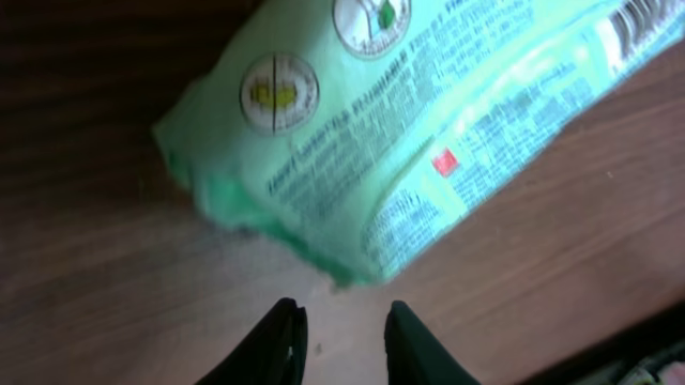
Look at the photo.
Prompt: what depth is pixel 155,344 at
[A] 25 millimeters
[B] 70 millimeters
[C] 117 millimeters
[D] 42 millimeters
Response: [C]

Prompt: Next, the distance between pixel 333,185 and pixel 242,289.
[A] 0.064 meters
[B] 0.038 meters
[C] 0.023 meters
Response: [A]

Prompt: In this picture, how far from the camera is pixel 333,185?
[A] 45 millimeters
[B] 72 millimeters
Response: [B]

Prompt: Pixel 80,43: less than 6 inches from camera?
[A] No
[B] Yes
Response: [B]

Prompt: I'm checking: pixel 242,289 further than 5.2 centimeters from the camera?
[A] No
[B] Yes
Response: [B]

